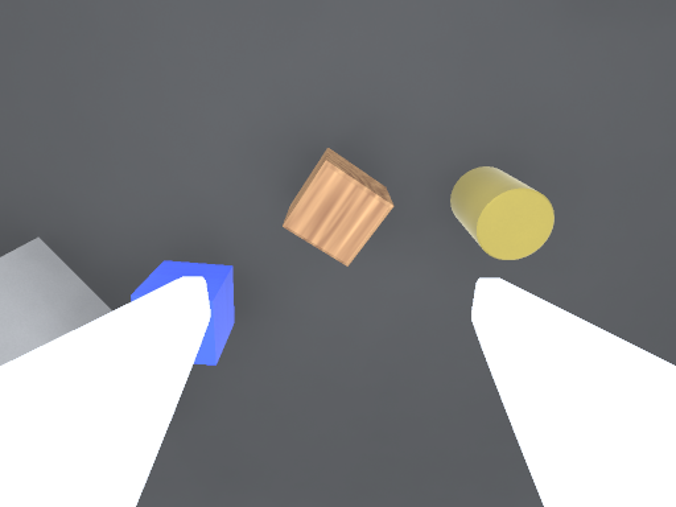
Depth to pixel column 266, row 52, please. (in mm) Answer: 148
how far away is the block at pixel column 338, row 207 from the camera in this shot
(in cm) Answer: 14.2
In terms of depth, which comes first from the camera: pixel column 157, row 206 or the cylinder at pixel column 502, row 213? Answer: cylinder at pixel column 502, row 213
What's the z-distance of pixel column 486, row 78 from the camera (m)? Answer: 0.152
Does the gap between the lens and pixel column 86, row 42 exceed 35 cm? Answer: no
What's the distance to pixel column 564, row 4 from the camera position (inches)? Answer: 5.6
